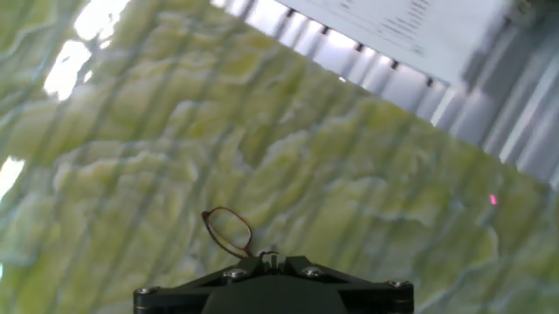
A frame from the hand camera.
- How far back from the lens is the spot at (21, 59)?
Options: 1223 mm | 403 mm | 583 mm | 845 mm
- 403 mm
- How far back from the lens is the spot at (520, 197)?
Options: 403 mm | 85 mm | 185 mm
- 403 mm
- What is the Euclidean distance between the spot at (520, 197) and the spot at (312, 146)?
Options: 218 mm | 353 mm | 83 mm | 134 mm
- 218 mm
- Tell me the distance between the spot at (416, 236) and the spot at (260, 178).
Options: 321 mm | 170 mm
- 170 mm
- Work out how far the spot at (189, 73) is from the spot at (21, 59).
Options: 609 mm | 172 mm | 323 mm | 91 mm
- 172 mm
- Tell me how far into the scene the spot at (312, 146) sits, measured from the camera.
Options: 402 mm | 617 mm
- 402 mm
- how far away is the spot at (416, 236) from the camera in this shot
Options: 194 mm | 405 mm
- 405 mm
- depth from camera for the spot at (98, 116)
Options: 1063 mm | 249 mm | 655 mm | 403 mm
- 403 mm
